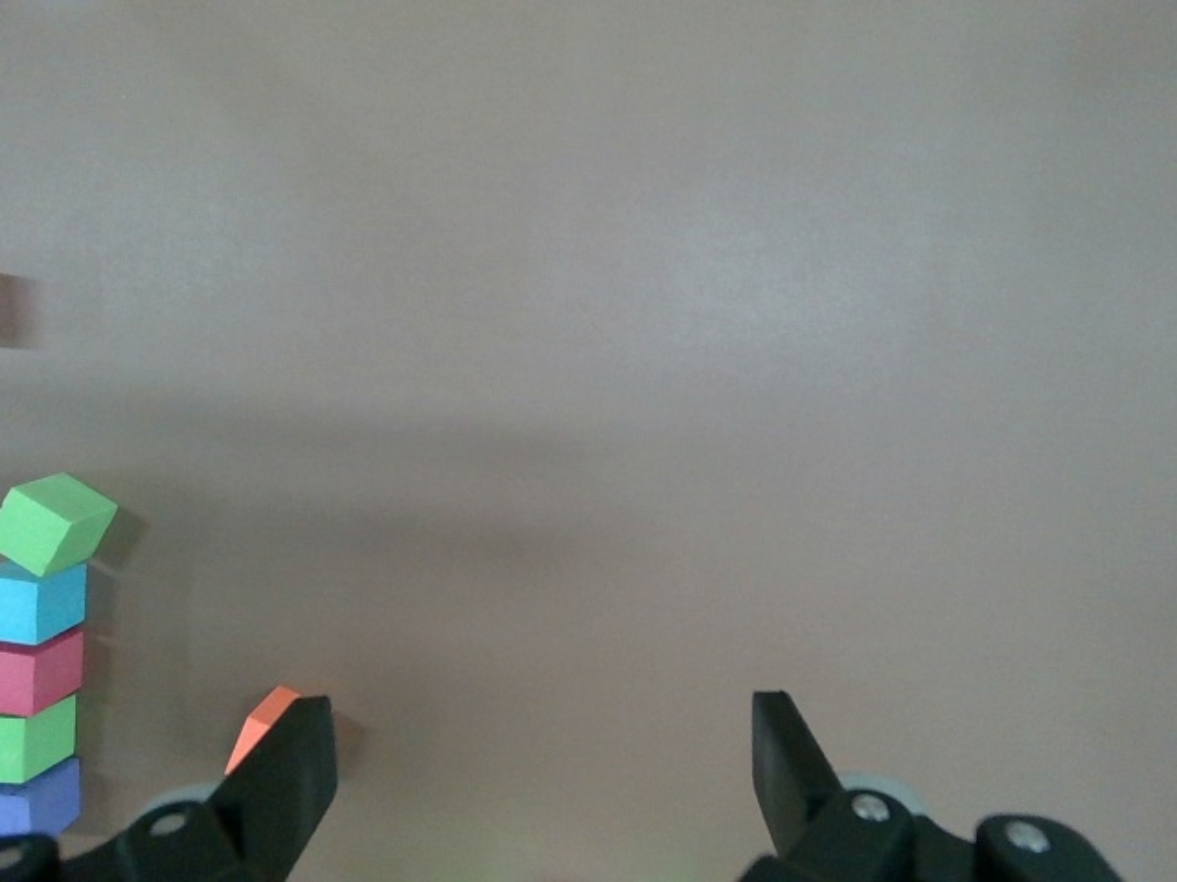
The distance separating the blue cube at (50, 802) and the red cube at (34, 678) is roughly 14.9 cm.
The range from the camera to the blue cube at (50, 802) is 69.7 cm.
